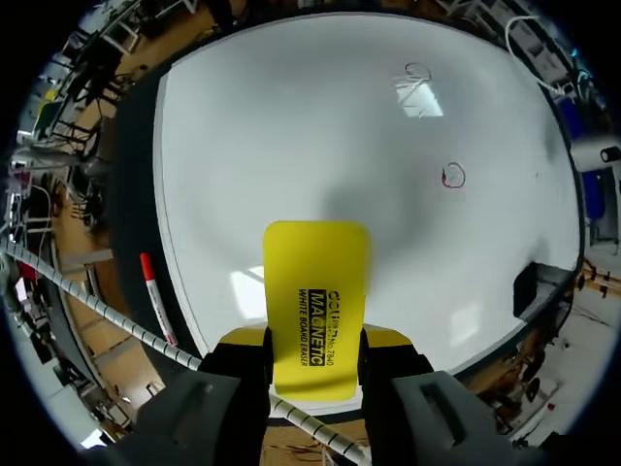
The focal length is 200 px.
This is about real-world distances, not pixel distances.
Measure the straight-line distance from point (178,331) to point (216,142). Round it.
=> 25 cm
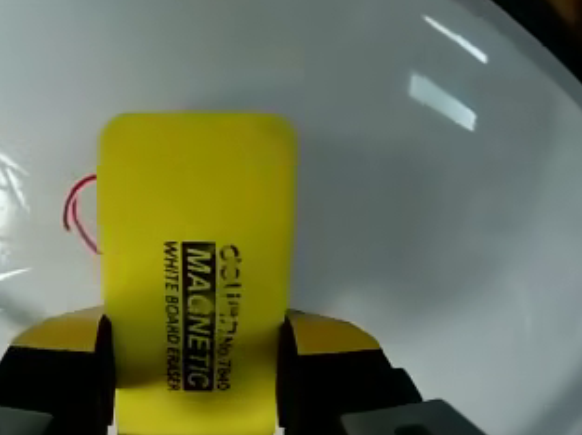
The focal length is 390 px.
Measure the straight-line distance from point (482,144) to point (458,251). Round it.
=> 5 cm
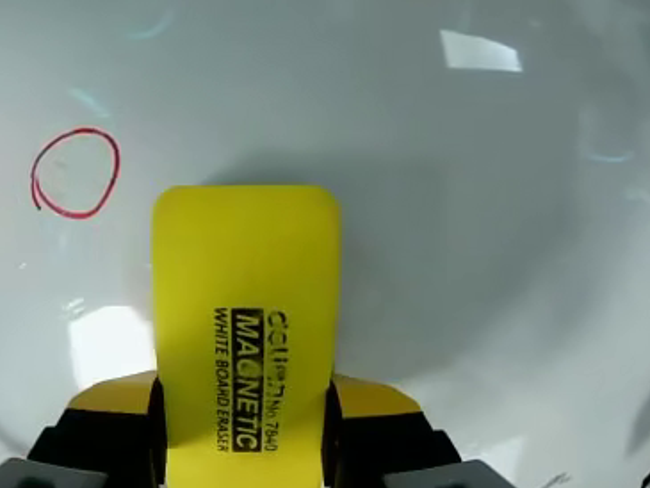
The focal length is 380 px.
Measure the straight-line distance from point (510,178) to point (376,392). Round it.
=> 9 cm
